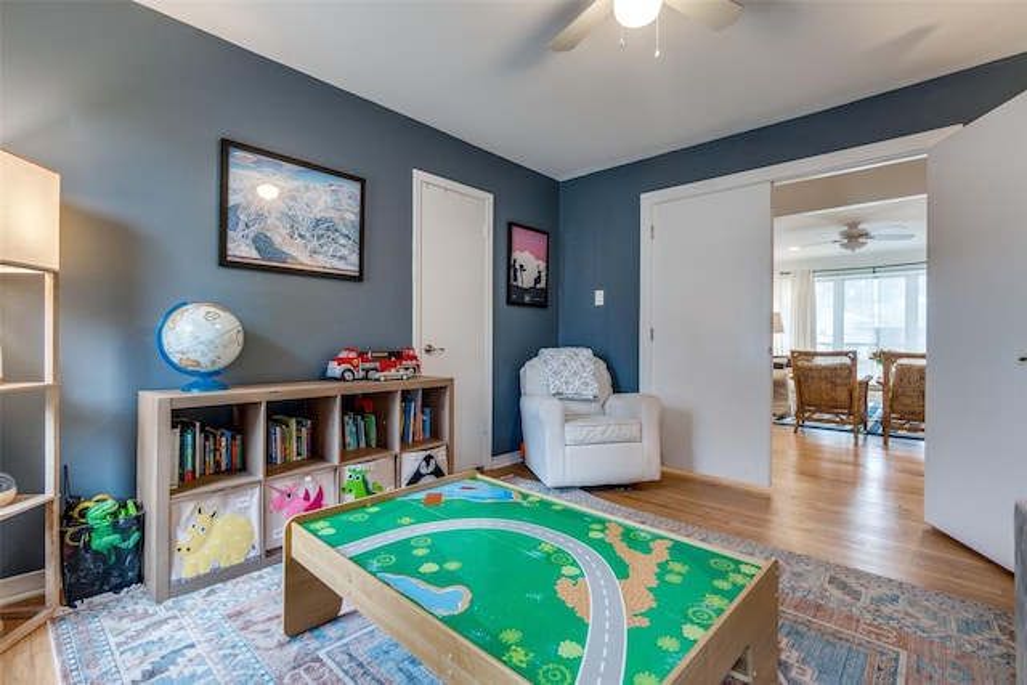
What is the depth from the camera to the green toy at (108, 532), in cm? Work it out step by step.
Opposite edges: (105, 496), (106, 555)
True size parallel to the image plane ≈ 21.9 cm
Size in pixels = √((106 - 105)² + (555 - 496)²) = 59 px
Focal length ≈ 460 px
Depth = focal length · true size / size in pixels = 460 · 21.9 / 59 = 170.7 cm
